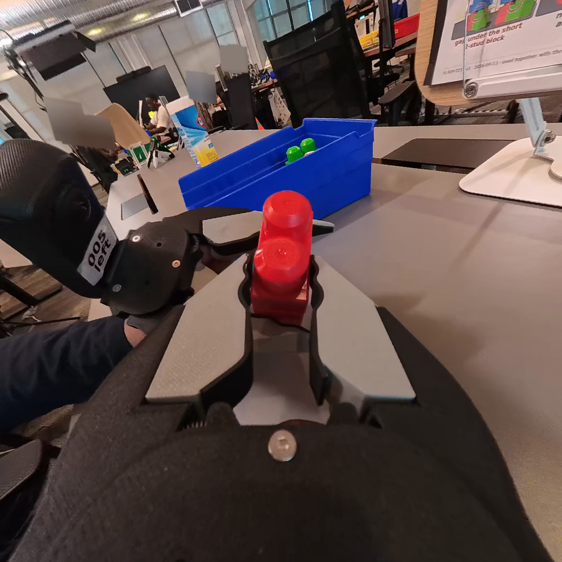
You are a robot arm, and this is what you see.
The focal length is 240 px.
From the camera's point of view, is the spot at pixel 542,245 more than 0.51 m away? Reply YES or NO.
NO
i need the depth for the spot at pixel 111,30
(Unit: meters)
4.675 m
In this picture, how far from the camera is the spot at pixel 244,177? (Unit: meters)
0.485 m
